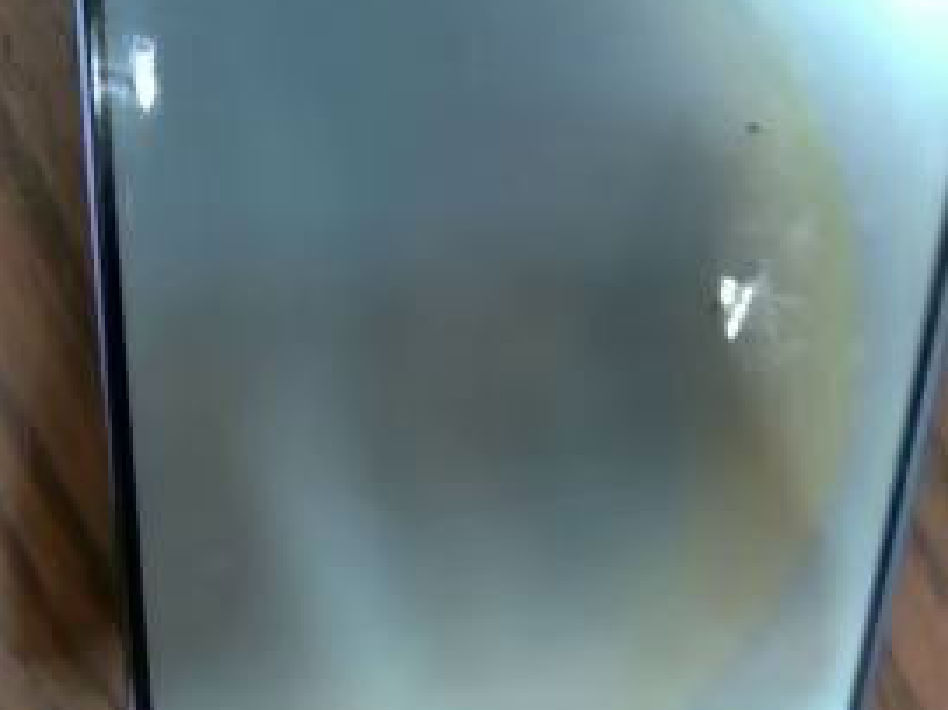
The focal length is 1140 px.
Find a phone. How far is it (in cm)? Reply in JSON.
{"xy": [533, 71], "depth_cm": 9.1}
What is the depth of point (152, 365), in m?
0.10
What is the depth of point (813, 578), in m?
0.11
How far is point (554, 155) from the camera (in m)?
0.09
